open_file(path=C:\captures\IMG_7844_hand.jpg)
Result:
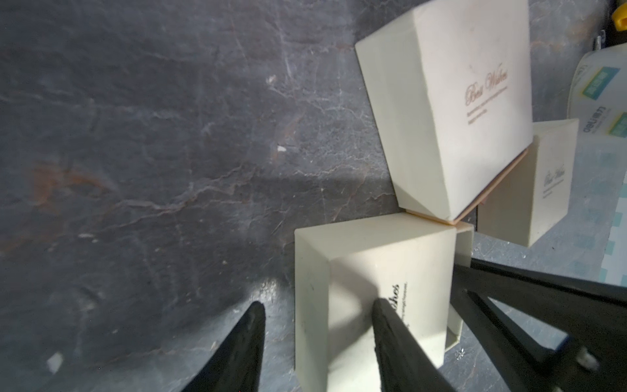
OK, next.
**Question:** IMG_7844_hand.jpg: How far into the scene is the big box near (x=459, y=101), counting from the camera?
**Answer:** 10.3cm

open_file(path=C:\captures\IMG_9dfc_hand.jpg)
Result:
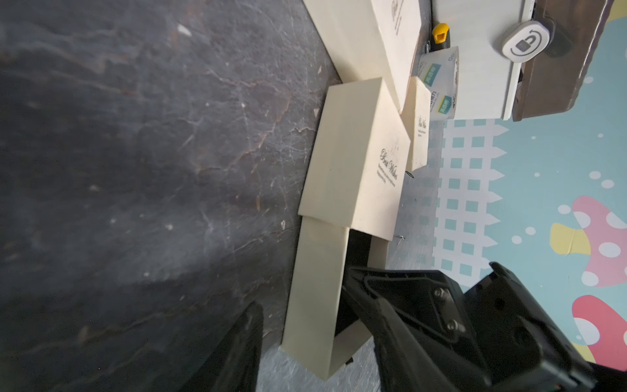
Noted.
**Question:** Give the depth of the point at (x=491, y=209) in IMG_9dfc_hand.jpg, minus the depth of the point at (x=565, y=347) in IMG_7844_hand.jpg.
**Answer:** 53.1cm

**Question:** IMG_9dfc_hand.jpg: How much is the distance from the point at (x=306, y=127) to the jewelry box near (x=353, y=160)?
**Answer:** 3.3cm

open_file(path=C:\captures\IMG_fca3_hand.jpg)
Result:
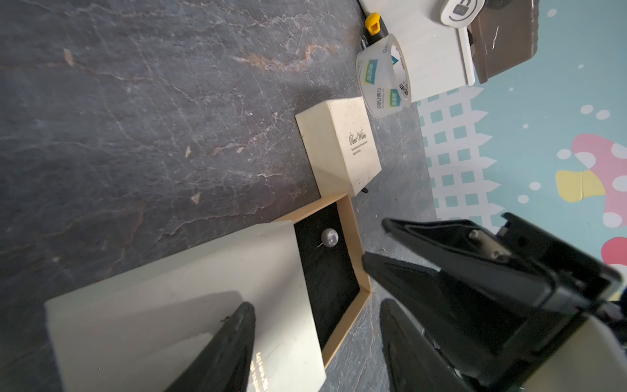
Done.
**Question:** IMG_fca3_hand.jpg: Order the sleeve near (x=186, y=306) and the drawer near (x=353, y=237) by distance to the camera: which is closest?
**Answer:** the sleeve

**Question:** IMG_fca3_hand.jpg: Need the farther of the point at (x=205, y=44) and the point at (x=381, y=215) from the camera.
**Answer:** the point at (x=381, y=215)

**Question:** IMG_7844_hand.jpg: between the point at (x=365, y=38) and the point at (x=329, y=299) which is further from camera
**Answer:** the point at (x=365, y=38)

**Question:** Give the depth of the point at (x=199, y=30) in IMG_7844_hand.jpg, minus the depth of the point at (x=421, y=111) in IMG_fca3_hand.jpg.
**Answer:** -59.3cm

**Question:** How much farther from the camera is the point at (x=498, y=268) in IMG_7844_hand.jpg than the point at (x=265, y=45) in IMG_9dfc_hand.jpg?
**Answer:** 2.5cm

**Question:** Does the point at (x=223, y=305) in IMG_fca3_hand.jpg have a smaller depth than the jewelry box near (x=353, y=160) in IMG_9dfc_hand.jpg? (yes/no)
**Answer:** yes

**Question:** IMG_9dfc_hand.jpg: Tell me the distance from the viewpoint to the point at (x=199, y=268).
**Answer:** 8.4cm

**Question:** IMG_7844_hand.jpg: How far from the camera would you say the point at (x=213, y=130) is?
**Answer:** 8.8cm

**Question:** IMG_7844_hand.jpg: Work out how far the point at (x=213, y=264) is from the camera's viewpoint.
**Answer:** 9.5cm

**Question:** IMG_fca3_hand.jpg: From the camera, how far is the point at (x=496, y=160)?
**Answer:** 57.7cm

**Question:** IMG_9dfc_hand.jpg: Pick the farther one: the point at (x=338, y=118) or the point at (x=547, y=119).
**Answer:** the point at (x=547, y=119)

